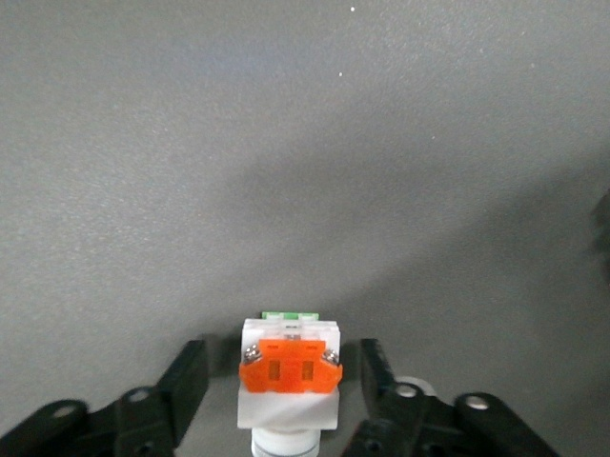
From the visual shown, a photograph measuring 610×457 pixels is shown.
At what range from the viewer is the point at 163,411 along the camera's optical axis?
10.5cm

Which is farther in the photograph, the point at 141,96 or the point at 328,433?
the point at 328,433

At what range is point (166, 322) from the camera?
156mm

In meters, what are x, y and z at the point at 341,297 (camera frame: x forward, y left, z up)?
(0.160, -0.015, -0.028)

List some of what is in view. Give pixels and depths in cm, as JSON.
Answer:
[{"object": "table", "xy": [305, 144], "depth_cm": 15.0}, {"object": "white button", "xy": [286, 443], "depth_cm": 14.0}]

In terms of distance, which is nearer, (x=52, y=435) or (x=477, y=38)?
(x=52, y=435)

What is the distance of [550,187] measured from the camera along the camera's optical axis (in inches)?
6.29

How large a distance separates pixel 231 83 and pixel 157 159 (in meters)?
0.042

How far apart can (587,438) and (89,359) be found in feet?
0.766

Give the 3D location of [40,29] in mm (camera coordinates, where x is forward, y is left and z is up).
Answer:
(138, 101, 77)

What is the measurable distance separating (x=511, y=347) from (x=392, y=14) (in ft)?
0.505

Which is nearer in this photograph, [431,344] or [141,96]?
[141,96]

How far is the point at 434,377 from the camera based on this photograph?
0.168 m

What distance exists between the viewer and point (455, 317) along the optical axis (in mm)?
165

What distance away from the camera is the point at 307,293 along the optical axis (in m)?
0.159

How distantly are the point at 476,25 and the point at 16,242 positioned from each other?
0.206 m

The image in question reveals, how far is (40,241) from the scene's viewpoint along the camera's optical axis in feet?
0.486

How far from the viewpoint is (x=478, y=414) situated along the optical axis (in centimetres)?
9.9
